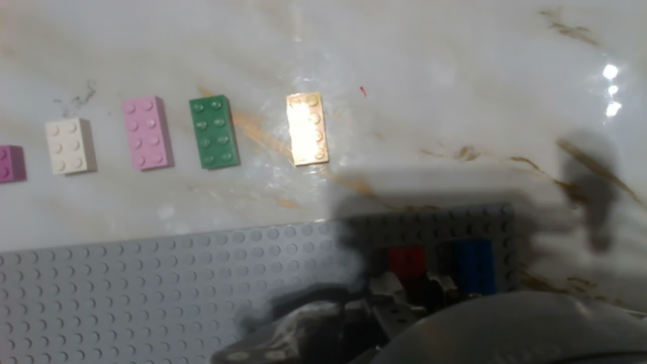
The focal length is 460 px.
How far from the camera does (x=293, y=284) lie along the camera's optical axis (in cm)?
21.8

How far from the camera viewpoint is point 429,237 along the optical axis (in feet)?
0.72

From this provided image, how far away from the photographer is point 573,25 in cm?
22.1

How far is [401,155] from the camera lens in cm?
22.0

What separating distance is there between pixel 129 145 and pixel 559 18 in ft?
0.69

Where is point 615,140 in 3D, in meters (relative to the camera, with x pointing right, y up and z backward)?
(0.138, 0.022, -0.222)

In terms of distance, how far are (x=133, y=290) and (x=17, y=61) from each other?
121 millimetres

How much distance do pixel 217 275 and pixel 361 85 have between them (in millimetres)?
113

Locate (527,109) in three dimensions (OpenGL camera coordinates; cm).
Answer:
(9.5, 3.6, -22.1)

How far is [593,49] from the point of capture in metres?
0.22

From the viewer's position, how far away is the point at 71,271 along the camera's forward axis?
0.703ft

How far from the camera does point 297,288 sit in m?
0.22

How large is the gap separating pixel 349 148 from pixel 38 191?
0.487 feet

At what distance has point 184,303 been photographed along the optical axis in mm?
217

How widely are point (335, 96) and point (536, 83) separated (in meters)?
0.10

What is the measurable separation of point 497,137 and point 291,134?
9.9 centimetres

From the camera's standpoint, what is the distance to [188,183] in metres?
0.22

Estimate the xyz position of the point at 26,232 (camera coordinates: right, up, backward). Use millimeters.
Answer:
(-144, -22, -218)
